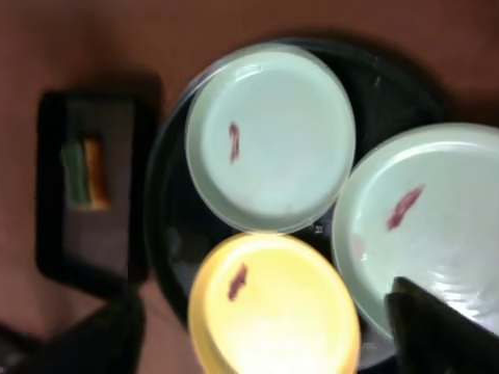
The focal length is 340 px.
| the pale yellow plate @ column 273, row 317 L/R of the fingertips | Right. |
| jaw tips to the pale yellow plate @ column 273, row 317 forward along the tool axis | 7.6 inches. |
